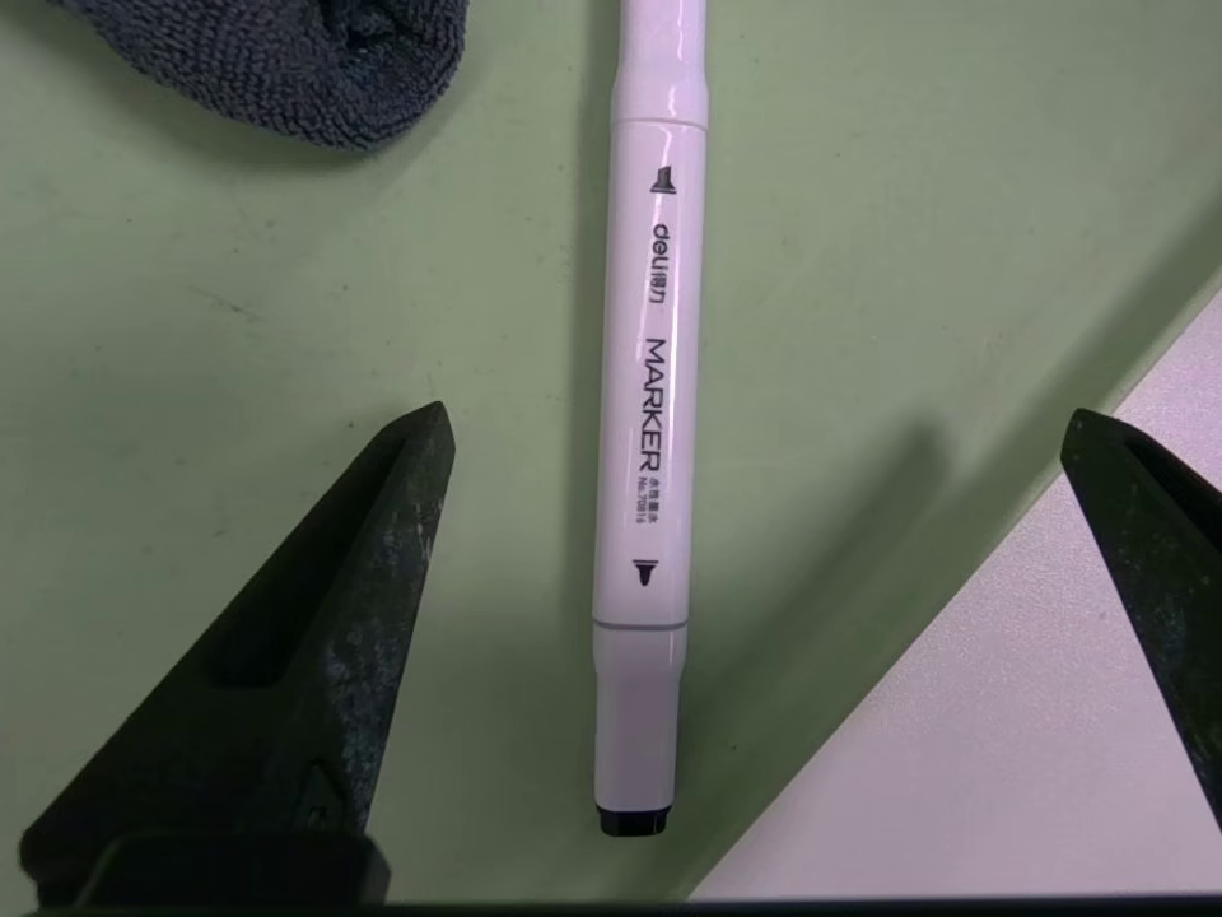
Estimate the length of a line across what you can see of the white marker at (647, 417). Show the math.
Actual span ≈ 1.5 cm
Opposite edges: (603, 416), (694, 419)
Span in pixels = √((694 - 603)² + (419 - 416)²) = 91 px
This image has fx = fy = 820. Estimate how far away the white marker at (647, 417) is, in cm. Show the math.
Depth = focal length × actual span / span in pixels = 820 × 1.5 / 91 = 13.5 cm
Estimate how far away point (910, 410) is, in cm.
15.0
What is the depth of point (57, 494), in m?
0.14
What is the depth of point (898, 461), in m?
0.15
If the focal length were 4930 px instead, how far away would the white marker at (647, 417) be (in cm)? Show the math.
Depth = focal length × actual span / span in pixels = 4930 × 1.5 / 91 = 81.3 cm
